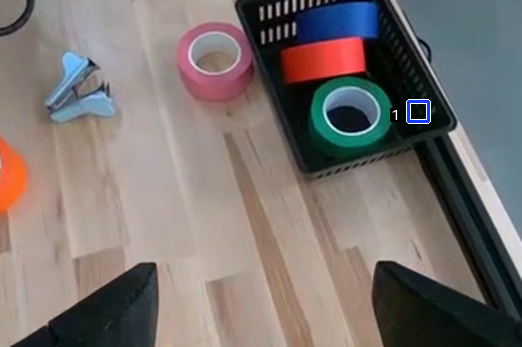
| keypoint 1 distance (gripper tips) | 28.7 centimetres. |
